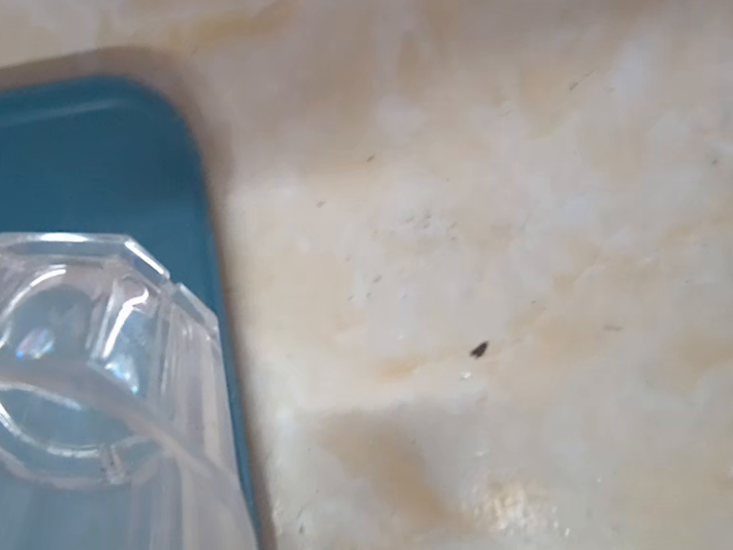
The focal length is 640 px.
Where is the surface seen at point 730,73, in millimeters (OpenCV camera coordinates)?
(118, -63, 239)

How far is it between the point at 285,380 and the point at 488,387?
2.93 inches

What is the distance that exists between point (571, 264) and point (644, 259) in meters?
0.02

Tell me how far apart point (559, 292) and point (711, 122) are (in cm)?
7.1

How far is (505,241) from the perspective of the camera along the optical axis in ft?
0.79

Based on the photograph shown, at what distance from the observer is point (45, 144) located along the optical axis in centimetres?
22.4

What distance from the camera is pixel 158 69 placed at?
228mm

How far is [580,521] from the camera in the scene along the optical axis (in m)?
0.26

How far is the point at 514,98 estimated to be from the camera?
0.24 metres

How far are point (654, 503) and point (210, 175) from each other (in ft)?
0.64

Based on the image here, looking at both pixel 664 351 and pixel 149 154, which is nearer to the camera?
pixel 149 154

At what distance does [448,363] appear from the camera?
0.25 meters

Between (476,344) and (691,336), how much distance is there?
0.07 m

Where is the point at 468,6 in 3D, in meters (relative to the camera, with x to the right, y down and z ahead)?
(0.033, -0.087, 0.232)

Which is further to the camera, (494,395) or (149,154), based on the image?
(494,395)

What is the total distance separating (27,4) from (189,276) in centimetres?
11.5

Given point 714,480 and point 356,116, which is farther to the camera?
point 714,480

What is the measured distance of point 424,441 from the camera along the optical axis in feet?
0.82

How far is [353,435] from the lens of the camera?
248 mm

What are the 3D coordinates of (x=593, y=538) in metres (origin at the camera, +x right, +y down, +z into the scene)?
(0.080, 0.090, 0.256)

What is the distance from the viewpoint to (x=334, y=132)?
9.21 inches
